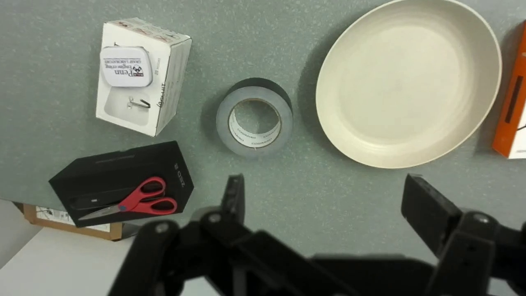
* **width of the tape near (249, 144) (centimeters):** 11.4
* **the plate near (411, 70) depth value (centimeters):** 44.9
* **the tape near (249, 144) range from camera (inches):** 19.1
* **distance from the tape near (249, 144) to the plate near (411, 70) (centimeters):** 27.0
